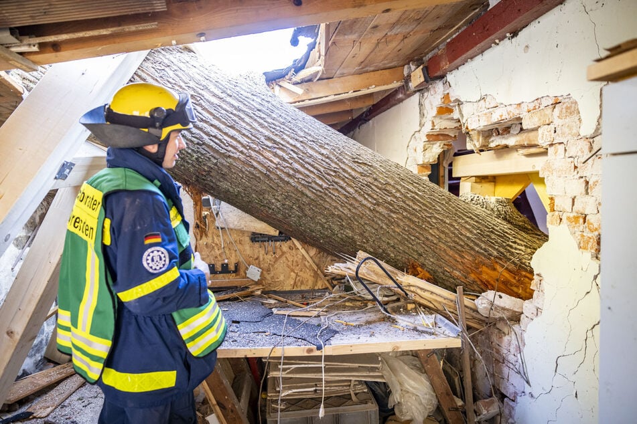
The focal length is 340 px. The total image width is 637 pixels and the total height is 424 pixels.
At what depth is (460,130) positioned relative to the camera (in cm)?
376

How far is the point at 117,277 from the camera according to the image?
3.70 feet

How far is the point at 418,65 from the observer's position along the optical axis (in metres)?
3.23

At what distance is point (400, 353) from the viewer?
8.55 ft

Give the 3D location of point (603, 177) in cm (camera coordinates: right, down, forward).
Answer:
(57, -7, 68)

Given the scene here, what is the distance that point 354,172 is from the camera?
2232mm

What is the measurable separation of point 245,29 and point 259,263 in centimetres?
209

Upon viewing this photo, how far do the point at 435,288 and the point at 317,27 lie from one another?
2070 millimetres

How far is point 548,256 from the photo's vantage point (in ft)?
6.21

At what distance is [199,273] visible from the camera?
4.21ft

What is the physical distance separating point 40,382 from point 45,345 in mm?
574

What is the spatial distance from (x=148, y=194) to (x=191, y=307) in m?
0.42

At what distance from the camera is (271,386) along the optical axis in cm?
235

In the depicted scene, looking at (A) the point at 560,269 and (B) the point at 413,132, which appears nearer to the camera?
(A) the point at 560,269

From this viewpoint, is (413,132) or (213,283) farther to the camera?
(413,132)

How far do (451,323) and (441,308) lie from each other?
0.18 meters

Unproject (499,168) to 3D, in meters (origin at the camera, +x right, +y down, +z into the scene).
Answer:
(1.66, -0.40, 3.15)

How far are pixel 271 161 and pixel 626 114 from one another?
5.65 feet

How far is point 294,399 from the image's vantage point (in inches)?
91.1

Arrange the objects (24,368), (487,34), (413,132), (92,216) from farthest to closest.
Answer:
(413,132), (24,368), (487,34), (92,216)

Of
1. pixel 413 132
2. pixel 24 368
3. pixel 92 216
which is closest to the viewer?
pixel 92 216

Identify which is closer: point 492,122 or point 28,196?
point 28,196

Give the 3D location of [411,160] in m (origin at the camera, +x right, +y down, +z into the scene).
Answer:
(1.01, -0.56, 3.71)
